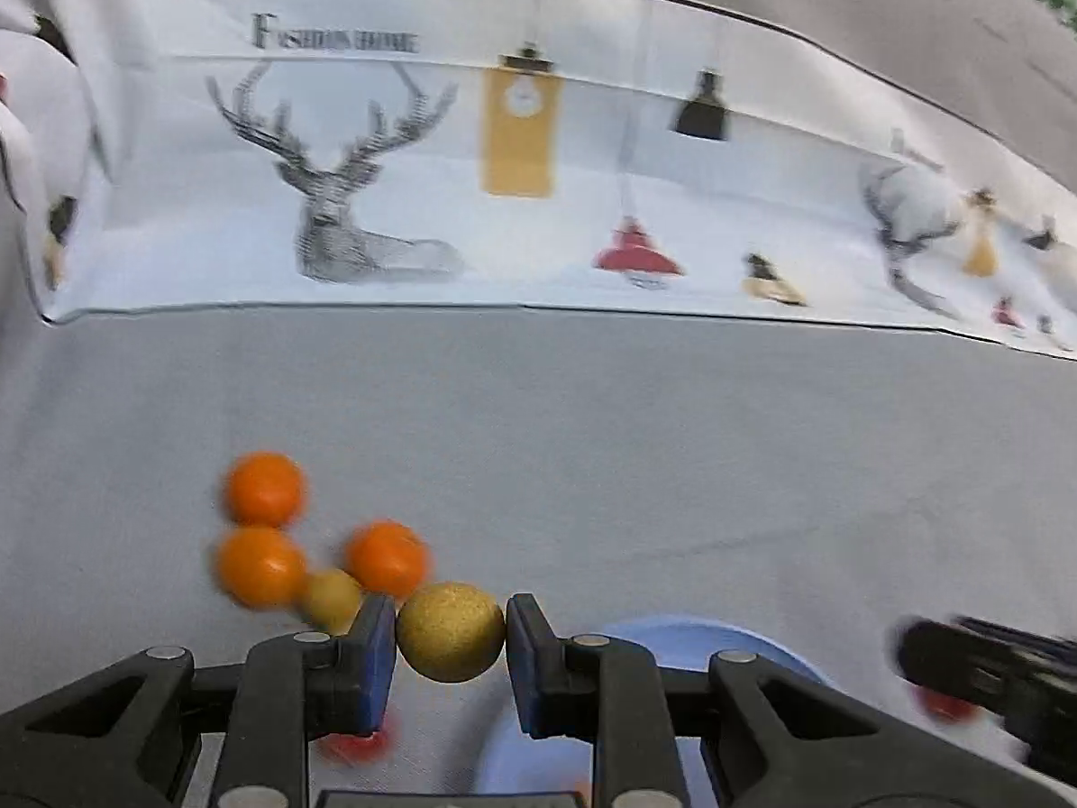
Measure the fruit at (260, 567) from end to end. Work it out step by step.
True size ≈ 3.6 cm
Endpoints: (260, 527), (260, 608)
Apparent size = 608 - 527 = 81 px
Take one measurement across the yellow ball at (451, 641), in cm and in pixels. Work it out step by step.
True size ≈ 2.1 cm
Endpoints: (451, 583), (451, 682)
Apparent size = 682 - 583 = 99 px
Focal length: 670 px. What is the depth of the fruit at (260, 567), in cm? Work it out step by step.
Depth = focal length · true size / apparent size = 670 · 3.6 / 81 = 29.8 cm
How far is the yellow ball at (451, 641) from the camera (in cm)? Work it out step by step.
Depth = focal length · true size / apparent size = 670 · 2.1 / 99 = 14.2 cm
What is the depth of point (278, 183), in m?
0.489
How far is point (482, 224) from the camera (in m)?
0.524
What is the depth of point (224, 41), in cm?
41.8
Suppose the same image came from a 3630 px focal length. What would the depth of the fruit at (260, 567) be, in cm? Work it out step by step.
Depth = focal length · true size / apparent size = 3630 · 3.6 / 81 = 161.3 cm
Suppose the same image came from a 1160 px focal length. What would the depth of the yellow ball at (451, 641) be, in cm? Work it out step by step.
Depth = focal length · true size / apparent size = 1160 · 2.1 / 99 = 24.6 cm
